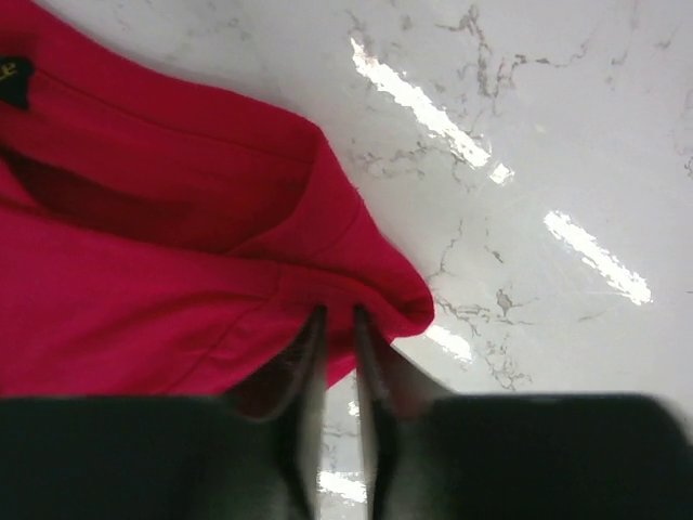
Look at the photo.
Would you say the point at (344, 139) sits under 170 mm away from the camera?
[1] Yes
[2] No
[1] Yes

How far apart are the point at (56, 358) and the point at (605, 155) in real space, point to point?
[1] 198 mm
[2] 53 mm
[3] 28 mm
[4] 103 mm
[1] 198 mm

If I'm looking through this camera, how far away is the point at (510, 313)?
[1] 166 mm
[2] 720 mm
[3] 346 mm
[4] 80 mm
[1] 166 mm

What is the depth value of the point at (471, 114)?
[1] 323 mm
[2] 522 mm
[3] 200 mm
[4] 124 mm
[4] 124 mm

